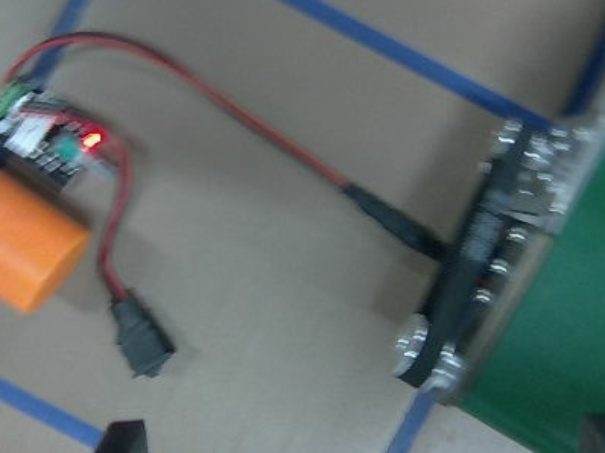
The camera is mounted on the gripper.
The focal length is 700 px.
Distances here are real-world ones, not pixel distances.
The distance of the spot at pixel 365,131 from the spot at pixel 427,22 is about 6.2 cm.
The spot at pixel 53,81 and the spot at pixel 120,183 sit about 5.9 cm from each other.
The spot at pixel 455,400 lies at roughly 28.1 cm from the camera.
